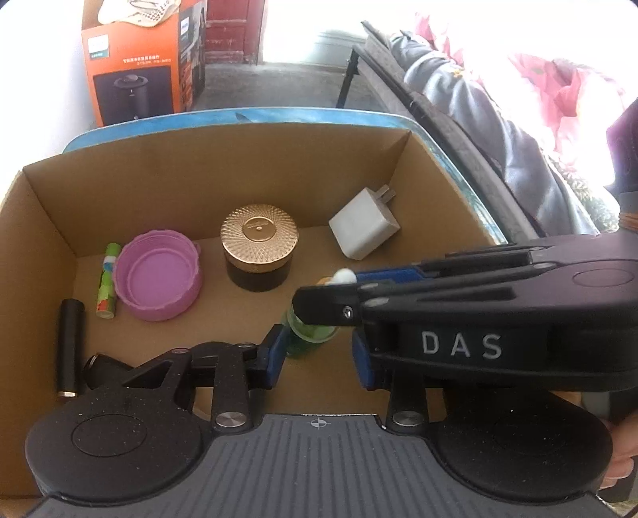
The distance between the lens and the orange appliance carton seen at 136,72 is 79.0 centimeters.
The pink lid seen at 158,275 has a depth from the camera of 21.0 centimeters.
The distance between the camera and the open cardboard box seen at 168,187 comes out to 19.4 centimeters.
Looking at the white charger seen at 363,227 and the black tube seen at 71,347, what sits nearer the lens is the black tube.
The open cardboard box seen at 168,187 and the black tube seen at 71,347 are 14.3 centimeters apart.
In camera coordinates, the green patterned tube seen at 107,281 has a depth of 19.7 centimeters.
